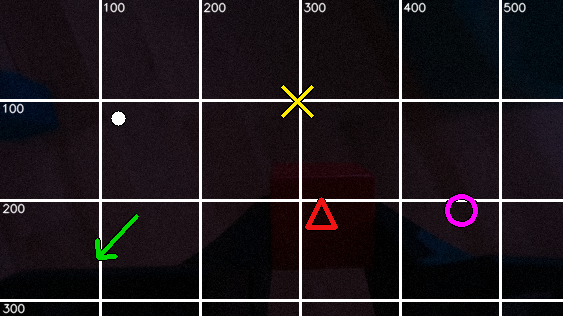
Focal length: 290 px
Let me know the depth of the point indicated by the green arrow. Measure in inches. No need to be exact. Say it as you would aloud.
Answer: seven inches
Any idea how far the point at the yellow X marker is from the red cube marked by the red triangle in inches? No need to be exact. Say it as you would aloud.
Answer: five inches
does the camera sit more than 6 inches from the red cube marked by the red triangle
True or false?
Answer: false
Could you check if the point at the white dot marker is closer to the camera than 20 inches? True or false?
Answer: true
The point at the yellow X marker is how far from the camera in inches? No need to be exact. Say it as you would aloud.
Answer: eight inches
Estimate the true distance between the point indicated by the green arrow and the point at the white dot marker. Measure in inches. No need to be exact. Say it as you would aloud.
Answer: four inches
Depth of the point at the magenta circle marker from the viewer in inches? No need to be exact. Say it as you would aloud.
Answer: seven inches
